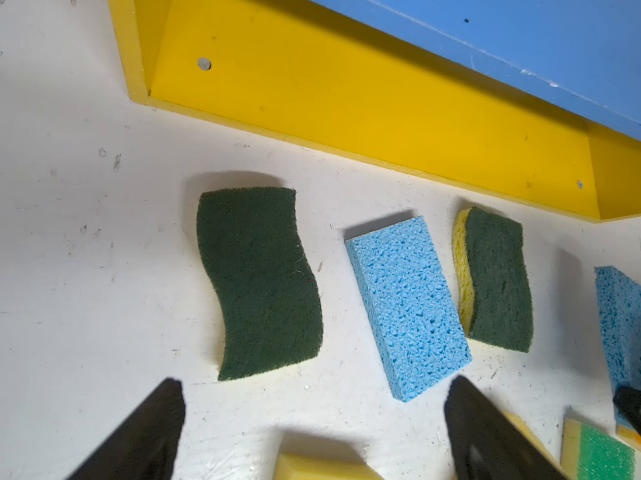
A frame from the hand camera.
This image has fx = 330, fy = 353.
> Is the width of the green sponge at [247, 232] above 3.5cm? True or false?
true
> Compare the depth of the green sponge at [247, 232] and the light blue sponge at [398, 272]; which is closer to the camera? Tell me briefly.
The green sponge.
